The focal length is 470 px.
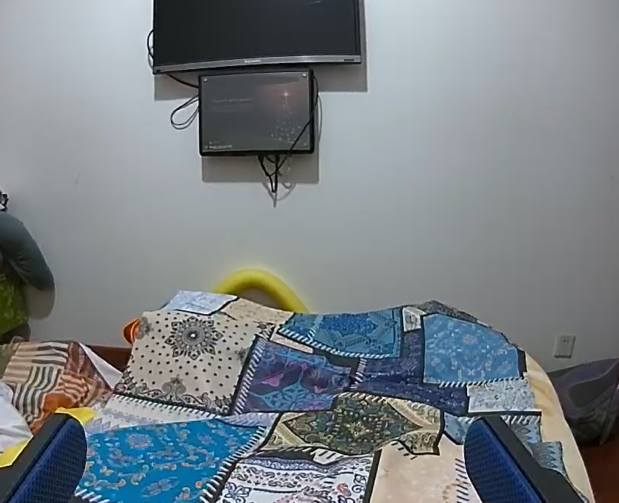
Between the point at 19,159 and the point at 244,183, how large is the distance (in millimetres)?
1011

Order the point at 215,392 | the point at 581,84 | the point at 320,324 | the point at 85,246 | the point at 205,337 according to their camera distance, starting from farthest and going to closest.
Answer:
the point at 85,246
the point at 581,84
the point at 320,324
the point at 205,337
the point at 215,392

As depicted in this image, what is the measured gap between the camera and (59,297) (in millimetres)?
1813

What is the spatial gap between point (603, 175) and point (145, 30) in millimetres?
1852

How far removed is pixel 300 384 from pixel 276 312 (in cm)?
26.2

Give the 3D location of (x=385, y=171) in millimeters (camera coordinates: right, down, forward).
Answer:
(270, -287, 1637)

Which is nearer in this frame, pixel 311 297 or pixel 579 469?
pixel 579 469

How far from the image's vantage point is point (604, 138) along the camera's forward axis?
1540 mm

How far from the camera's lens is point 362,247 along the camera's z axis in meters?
1.698

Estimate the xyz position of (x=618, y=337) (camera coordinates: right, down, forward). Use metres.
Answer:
(1.345, 0.334, 1.683)

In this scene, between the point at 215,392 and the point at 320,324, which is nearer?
the point at 215,392

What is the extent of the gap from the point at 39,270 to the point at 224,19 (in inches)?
48.06

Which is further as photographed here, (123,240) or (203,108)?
(123,240)

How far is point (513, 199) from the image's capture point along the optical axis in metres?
1.617

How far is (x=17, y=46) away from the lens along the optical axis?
1.630 metres

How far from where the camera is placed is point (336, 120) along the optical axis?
161.7cm

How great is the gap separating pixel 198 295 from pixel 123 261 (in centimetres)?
87.1

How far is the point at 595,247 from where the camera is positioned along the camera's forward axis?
1623 millimetres

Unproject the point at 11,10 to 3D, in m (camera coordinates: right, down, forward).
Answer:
(-1.306, -1.137, 1.601)

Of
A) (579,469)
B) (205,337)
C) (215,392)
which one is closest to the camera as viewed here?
(579,469)

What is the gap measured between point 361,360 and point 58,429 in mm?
856

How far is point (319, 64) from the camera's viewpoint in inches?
61.03

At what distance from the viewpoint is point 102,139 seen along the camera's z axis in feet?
5.523
